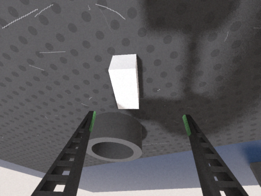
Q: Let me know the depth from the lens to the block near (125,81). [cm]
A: approximately 14.2 centimeters
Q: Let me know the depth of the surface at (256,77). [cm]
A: approximately 16.3 centimeters
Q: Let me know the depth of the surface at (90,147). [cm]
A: approximately 22.9 centimeters
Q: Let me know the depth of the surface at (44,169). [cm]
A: approximately 53.2 centimeters
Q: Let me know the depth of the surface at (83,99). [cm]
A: approximately 21.2 centimeters
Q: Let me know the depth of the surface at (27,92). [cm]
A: approximately 20.8 centimeters
